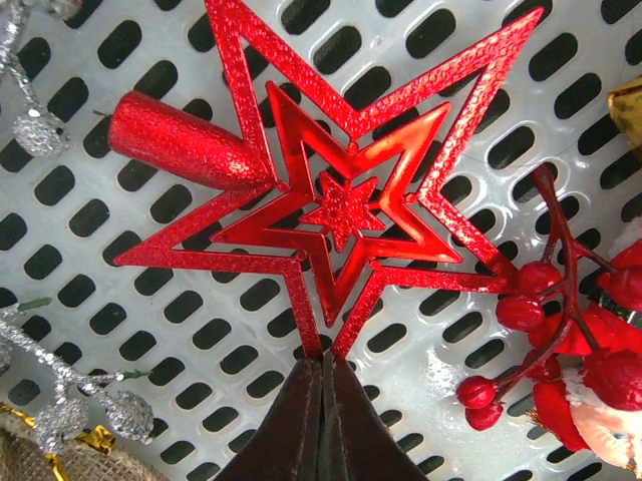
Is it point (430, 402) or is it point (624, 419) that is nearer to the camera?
point (624, 419)

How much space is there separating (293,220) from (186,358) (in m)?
0.045

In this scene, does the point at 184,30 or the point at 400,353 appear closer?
the point at 184,30

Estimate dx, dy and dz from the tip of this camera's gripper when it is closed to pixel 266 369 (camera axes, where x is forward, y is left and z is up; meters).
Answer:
(0.003, 0.015, 0.002)

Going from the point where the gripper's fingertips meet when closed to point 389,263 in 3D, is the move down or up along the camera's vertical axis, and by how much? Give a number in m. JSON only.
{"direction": "up", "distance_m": 0.029}

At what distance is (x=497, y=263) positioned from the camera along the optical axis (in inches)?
3.36

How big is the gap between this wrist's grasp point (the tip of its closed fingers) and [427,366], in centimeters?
2.6

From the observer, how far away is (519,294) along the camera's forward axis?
8.2 cm

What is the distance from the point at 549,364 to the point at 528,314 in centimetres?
1.6

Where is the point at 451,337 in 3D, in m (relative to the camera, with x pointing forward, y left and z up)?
(0.096, -0.032, -0.023)

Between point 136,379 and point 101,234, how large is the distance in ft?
0.124

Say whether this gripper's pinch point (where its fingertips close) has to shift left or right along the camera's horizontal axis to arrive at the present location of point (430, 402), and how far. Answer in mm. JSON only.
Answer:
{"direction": "right", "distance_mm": 27}

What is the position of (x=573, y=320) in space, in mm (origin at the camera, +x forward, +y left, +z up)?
(75, -48, -15)

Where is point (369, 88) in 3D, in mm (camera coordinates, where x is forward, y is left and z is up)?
(81, -10, 32)

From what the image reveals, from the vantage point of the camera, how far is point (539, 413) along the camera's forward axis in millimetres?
91

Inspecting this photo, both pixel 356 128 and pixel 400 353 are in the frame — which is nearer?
pixel 356 128

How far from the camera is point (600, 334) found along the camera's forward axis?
7.3cm

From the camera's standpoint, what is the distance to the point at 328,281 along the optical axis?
86 mm

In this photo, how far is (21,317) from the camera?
0.091 meters

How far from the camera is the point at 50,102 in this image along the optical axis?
8.0cm

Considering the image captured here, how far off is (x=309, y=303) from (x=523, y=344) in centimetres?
5.4

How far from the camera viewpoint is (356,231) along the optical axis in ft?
0.271

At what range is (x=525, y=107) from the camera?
80 millimetres

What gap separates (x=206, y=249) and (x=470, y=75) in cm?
6.6

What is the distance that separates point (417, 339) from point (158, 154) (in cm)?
7.0
